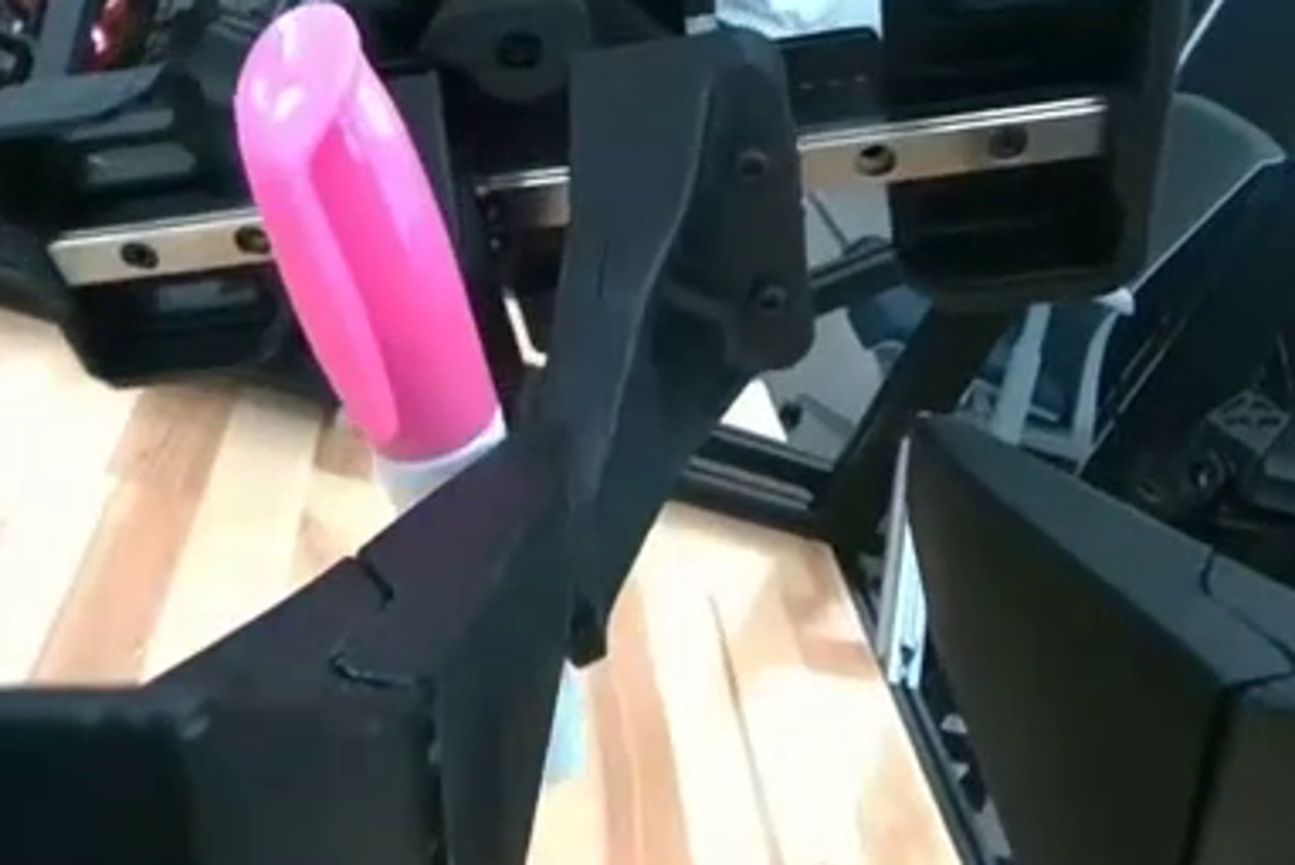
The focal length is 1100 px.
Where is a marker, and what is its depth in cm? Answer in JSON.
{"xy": [340, 184], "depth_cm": 8.2}
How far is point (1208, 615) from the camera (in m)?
0.07
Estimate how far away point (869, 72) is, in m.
0.17
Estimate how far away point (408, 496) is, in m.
0.10
